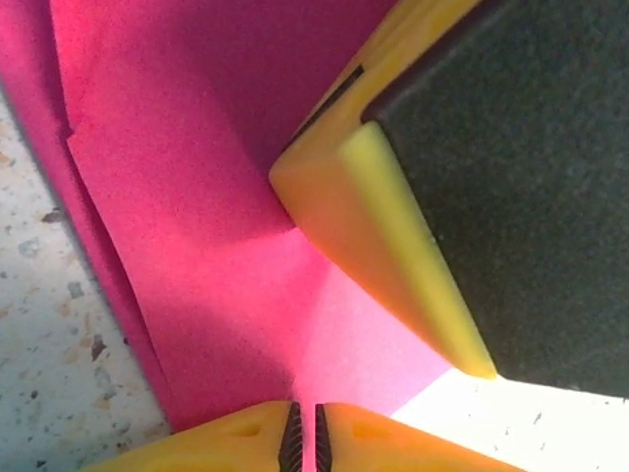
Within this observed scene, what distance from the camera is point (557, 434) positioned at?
144 millimetres

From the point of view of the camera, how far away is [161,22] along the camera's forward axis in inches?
2.84

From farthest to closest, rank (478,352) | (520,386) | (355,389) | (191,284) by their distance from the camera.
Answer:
(520,386) → (355,389) → (191,284) → (478,352)

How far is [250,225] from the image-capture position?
84mm

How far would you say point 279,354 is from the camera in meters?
0.091

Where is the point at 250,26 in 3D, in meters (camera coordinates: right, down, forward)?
(-0.010, -0.032, 0.080)

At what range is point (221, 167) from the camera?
3.14 inches

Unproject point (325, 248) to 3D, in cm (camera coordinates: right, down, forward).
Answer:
(0.2, 0.2, 8.0)

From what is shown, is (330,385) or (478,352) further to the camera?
(330,385)

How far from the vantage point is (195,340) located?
81 mm

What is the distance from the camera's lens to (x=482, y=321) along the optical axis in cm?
5.6

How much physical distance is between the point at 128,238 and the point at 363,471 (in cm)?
4.4

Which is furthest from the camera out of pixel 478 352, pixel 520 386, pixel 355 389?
pixel 520 386

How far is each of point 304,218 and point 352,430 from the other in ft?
0.103

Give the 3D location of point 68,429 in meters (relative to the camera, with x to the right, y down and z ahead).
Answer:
(-0.035, 0.027, 0.074)

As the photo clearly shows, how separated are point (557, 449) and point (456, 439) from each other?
0.043 meters

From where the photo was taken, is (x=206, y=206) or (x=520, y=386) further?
(x=520, y=386)

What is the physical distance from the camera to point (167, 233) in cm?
7.6

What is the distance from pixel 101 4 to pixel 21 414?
5.5cm

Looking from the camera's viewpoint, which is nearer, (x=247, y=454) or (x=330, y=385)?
(x=247, y=454)

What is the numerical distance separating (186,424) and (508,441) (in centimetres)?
8.6

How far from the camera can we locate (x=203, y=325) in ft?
0.268

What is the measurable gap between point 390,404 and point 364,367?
12 mm
